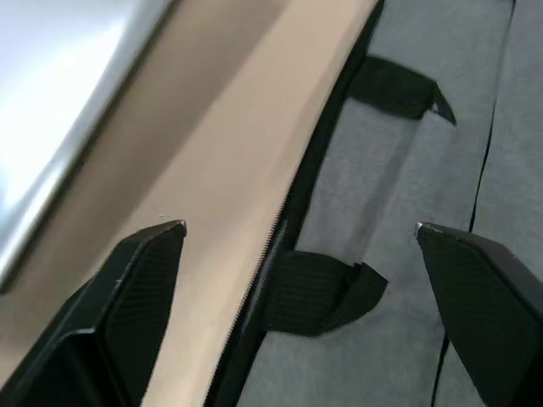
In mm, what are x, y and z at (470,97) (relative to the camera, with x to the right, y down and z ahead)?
(118, -61, 195)

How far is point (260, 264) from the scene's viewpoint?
163 mm

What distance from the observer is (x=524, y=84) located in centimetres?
19.9

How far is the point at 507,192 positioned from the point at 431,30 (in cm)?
11.4

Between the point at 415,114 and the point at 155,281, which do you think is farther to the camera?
the point at 415,114

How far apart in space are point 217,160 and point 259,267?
6.4 cm

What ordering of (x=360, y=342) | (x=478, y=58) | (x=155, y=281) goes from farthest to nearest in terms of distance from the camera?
(x=478, y=58) → (x=360, y=342) → (x=155, y=281)

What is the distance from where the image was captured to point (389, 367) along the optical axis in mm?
140

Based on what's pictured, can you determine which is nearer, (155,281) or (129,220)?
(155,281)

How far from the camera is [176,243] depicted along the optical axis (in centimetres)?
9.5

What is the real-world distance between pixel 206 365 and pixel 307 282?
0.187 ft

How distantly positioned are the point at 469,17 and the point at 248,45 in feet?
0.488

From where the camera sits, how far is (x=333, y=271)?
0.155 metres

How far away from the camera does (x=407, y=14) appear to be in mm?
217

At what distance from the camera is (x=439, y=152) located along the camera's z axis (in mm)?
178

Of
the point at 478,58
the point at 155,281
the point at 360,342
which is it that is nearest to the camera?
the point at 155,281

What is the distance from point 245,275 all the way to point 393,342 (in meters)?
0.072

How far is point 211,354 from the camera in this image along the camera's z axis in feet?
0.481

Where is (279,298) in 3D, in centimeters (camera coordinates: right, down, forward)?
(0.4, 4.5, 15.3)

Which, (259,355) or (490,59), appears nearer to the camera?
(259,355)

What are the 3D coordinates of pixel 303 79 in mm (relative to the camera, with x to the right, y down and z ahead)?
(20, -78, 213)

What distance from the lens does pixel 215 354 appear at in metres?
0.147

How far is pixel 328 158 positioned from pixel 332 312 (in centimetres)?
7.7
